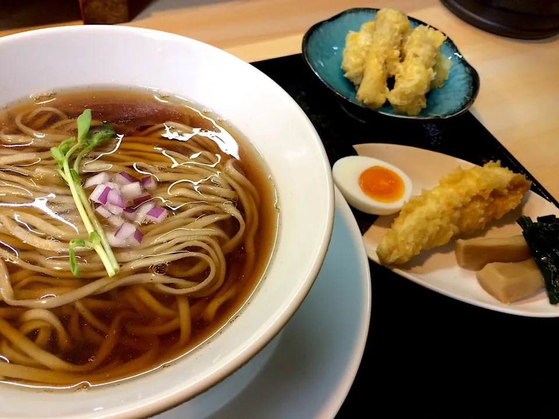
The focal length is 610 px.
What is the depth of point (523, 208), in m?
0.392
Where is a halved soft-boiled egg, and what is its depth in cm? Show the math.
Pixel: (371, 184)
Edges: (332, 169), (409, 198)
Size in pixels = sqrt((409 - 332)^2 + (198 - 169)^2) = 82 px
Physical size: about 5.2 cm
Depth = focal length * physical size / size in pixels = 610 * 5.2 / 82 = 38.7 cm
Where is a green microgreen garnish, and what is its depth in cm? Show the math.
Pixel: (78, 192)
Edges: (77, 117), (109, 275)
Size in pixels = sqrt((109 - 77)^2 + (275 - 117)^2) = 161 px
Physical size: about 7.7 cm
Depth = focal length * physical size / size in pixels = 610 * 7.7 / 161 = 29.2 cm
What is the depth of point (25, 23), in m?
0.433
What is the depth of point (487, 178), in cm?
36.8
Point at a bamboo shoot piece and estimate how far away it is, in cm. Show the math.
Pixel: (490, 251)
Edges: (456, 254), (529, 247)
Size in pixels = sqrt((529 - 456)^2 + (254 - 247)^2) = 73 px
Physical size: about 4.3 cm
Depth = focal length * physical size / size in pixels = 610 * 4.3 / 73 = 35.9 cm
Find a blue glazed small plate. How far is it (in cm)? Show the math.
Pixel: (334, 79)
Edges: (303, 42), (474, 98)
Size in pixels = sqrt((474 - 303)^2 + (98 - 42)^2) = 180 px
Physical size: about 13.0 cm
Depth = focal length * physical size / size in pixels = 610 * 13.0 / 180 = 44.1 cm
